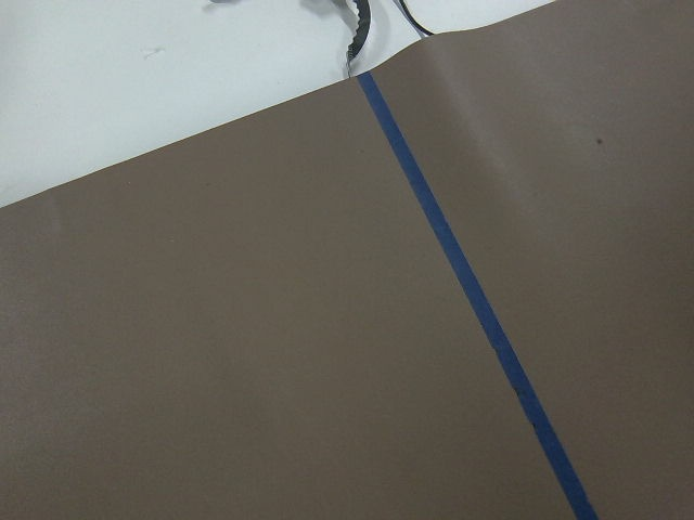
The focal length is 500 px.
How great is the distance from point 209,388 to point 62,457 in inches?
3.75

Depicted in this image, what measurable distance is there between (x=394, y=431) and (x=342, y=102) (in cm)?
22.5

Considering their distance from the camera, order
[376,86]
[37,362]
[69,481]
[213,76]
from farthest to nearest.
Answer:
[213,76]
[376,86]
[37,362]
[69,481]

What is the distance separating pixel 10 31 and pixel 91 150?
7.68 inches

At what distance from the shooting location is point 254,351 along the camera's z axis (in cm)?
30.8

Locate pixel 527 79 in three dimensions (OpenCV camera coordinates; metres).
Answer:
(0.126, -0.129, 0.354)

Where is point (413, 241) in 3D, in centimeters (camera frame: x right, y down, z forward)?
(4.2, -1.4, 32.2)

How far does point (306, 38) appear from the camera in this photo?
51.0 cm

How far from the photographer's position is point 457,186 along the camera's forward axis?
33.1 centimetres

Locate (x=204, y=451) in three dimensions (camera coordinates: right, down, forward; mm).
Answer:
(-83, 109, 292)

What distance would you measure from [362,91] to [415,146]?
0.193ft

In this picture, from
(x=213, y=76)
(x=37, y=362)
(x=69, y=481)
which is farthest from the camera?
(x=213, y=76)

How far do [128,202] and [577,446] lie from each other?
32.0 cm

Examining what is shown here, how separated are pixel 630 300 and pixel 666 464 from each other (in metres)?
0.09

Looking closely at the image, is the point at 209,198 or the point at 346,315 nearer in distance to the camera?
the point at 346,315

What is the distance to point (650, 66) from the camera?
1.147 ft

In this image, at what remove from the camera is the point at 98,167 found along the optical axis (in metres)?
0.48

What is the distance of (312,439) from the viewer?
289 mm

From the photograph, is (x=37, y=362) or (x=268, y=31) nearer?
(x=37, y=362)

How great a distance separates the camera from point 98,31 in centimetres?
53.3

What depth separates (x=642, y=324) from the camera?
29.2 centimetres

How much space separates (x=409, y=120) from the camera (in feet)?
1.15

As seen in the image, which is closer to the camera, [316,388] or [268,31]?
[316,388]
